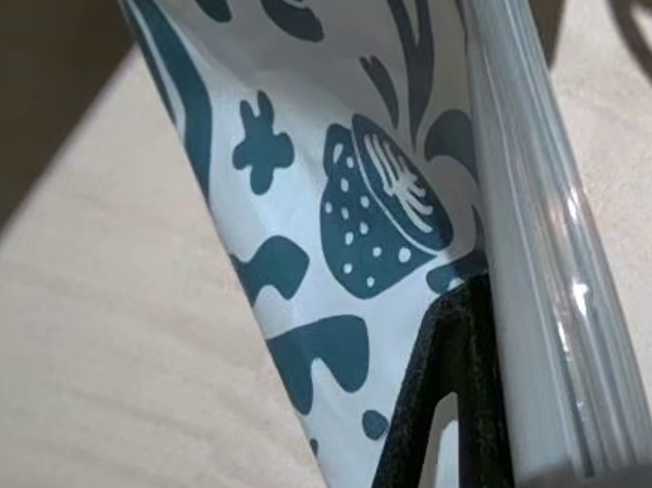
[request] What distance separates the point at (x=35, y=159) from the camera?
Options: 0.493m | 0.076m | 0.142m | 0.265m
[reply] 0.265m
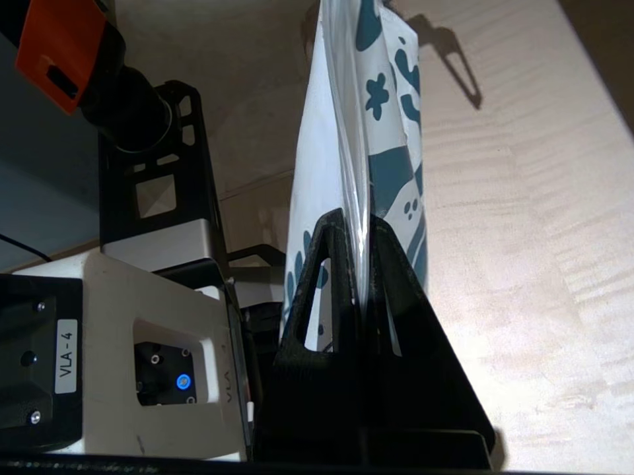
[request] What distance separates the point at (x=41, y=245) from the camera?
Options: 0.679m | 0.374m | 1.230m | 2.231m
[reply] 1.230m
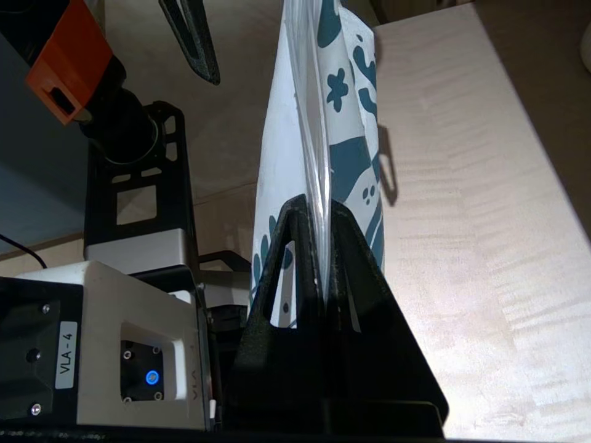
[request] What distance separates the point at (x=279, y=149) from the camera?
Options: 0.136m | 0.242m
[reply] 0.136m
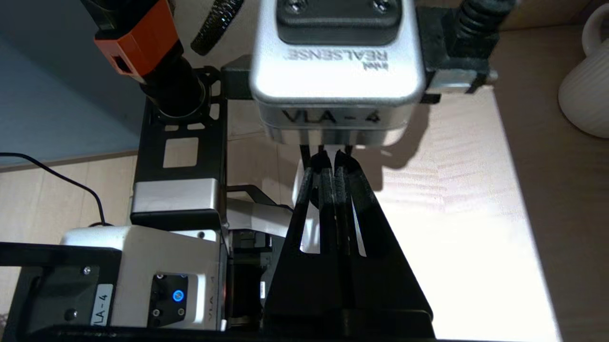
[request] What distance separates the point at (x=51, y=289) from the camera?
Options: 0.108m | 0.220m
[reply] 0.220m
